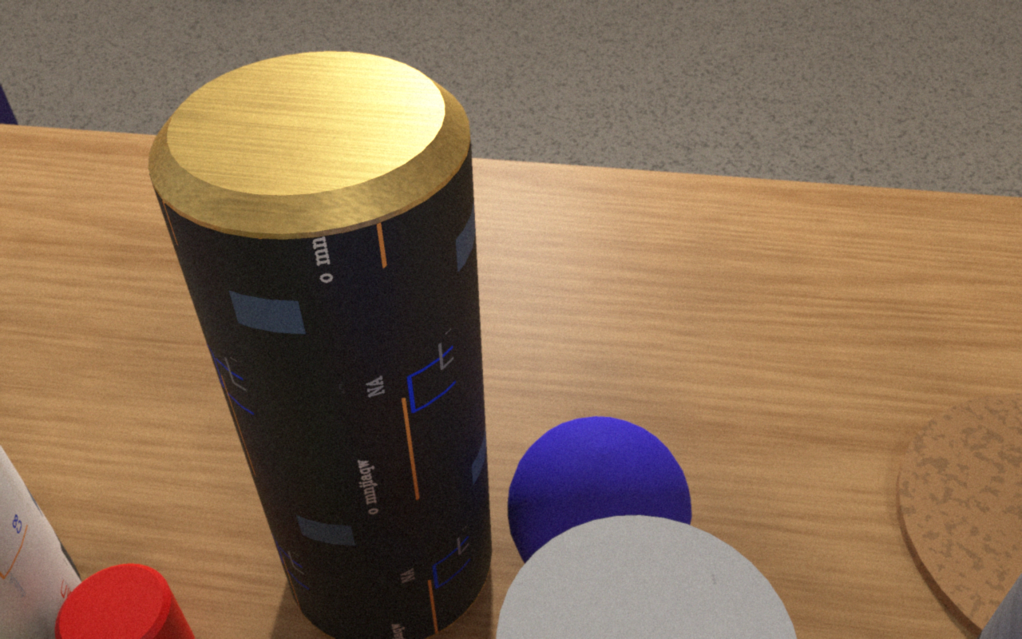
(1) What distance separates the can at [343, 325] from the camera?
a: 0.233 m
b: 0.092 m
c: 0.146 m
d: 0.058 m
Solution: c: 0.146 m
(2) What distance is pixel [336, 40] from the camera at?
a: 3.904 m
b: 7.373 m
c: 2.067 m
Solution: c: 2.067 m
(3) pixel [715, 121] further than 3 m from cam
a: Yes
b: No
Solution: b: No
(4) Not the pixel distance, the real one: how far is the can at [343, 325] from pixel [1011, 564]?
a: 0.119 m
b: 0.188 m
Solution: b: 0.188 m
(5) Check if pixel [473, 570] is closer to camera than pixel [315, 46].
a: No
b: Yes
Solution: b: Yes
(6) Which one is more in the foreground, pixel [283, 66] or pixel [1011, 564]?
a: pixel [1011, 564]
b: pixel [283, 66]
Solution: b: pixel [283, 66]
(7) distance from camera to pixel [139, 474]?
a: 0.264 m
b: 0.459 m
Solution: a: 0.264 m
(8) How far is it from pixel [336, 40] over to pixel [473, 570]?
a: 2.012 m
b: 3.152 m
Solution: a: 2.012 m
